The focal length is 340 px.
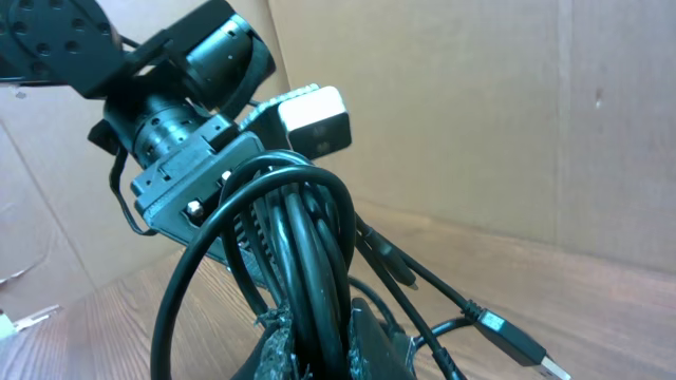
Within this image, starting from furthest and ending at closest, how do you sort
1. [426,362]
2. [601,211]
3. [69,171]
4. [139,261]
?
1. [139,261]
2. [69,171]
3. [601,211]
4. [426,362]

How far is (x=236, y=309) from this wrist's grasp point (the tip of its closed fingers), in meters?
0.550

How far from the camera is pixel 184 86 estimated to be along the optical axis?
0.797 ft

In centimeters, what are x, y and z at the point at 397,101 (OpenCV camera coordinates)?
(12.1, -16.8, 66.5)

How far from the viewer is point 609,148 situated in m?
0.427

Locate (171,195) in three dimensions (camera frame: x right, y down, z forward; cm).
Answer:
(-7.7, 0.3, 16.0)

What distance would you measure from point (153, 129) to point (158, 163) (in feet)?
0.178

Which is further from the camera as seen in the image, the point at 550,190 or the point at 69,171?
the point at 69,171

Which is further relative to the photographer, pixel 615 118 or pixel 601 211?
pixel 601 211

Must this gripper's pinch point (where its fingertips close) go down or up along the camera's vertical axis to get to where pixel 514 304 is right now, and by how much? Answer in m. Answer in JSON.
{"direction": "down", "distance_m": 0.117}

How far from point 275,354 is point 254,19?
39.18 inches

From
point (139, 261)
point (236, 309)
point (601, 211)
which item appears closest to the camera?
point (601, 211)

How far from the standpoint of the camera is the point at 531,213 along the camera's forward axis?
540mm

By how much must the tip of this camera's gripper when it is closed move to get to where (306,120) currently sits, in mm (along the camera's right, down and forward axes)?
(-17, -77, 119)

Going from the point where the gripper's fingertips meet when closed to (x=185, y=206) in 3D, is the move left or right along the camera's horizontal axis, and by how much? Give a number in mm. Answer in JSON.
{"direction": "left", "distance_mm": 71}

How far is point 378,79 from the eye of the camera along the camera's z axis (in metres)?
0.683

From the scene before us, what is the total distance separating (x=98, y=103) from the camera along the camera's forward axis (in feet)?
2.423

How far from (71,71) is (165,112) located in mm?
54

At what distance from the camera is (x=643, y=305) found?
0.396 metres

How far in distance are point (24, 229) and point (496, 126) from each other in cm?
92.0

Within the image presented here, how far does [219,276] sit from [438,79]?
571mm

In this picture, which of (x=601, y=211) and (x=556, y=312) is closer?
(x=556, y=312)

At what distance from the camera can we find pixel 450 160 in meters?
0.622

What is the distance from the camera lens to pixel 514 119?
0.505 meters

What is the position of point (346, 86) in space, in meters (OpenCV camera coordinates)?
(0.026, -0.228, 0.763)

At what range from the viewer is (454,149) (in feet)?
1.992

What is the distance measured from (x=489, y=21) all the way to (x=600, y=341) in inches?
16.61
